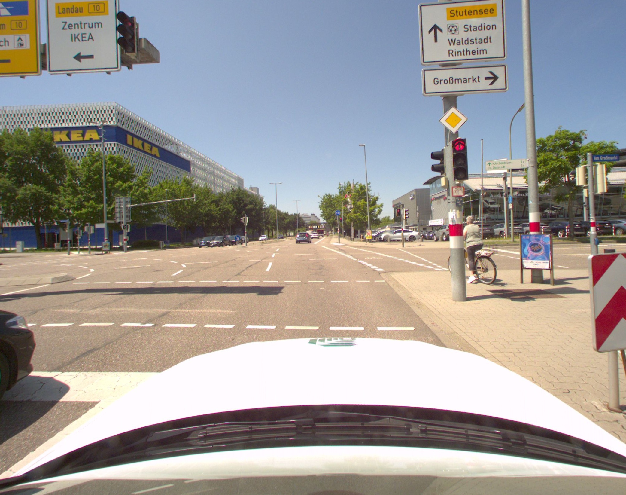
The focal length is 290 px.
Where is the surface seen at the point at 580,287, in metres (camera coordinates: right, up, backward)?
(6.23, -0.92, -6.51)

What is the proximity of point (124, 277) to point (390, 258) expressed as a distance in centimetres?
1084

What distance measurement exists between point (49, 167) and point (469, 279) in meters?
60.6

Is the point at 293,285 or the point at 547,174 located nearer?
the point at 293,285

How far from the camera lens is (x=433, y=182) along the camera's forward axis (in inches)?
2359

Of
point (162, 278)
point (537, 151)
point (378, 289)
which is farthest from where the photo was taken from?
point (537, 151)

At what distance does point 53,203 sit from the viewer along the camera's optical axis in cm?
4557

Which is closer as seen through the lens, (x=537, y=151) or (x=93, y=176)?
(x=537, y=151)

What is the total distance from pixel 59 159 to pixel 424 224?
72.4 meters

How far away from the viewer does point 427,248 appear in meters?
20.8

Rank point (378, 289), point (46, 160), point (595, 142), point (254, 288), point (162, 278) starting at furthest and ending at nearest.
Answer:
point (46, 160)
point (595, 142)
point (162, 278)
point (254, 288)
point (378, 289)

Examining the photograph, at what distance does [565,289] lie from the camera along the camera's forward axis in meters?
6.41

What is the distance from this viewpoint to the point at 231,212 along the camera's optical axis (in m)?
71.6

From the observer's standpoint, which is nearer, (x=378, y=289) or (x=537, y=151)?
(x=378, y=289)

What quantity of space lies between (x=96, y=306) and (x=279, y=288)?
3838 mm

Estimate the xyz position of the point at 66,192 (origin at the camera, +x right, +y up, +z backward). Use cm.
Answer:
(-3609, 812, -4457)

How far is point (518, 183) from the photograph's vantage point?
39.2 m

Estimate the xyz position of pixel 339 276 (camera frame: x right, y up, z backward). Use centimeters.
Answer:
(90, -91, -933)

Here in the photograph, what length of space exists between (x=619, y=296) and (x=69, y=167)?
191 ft

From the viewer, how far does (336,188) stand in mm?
65001

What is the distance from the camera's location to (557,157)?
1905 cm

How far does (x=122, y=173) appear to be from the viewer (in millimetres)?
47423

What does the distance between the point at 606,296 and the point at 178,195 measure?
2308 inches
